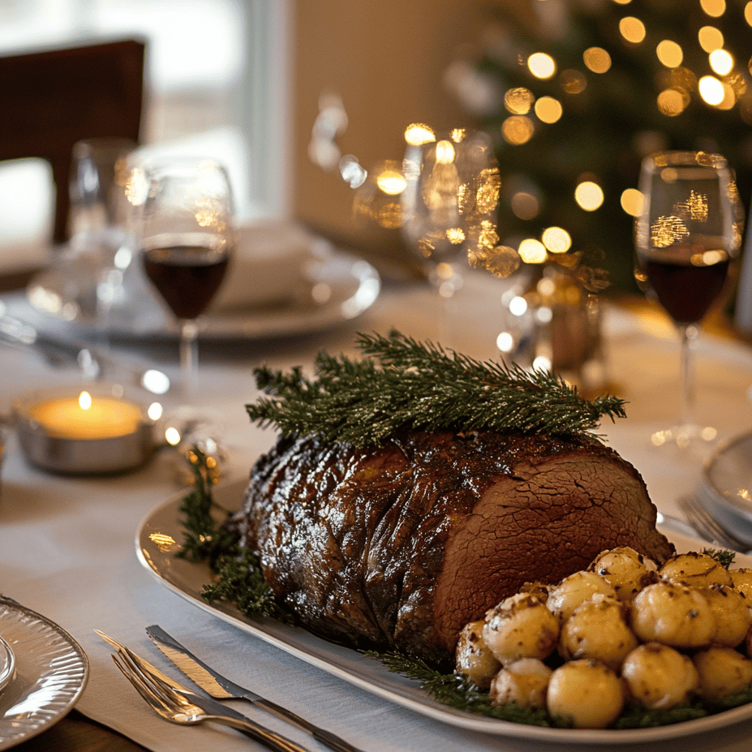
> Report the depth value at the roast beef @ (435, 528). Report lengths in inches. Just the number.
32
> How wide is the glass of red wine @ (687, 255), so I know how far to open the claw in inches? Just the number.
3
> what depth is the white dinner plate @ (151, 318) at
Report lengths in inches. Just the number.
52
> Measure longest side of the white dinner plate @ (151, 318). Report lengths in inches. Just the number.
11
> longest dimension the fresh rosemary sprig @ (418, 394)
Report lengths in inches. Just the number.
8
